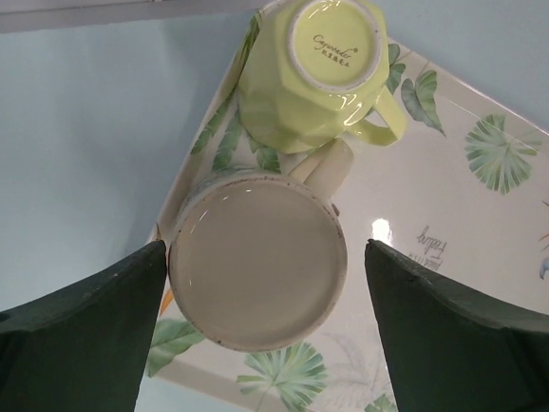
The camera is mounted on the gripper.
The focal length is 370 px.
Please identify which of the tray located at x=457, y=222 and the upside-down beige mug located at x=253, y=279 is closest to the gripper fingertips. Answer: upside-down beige mug
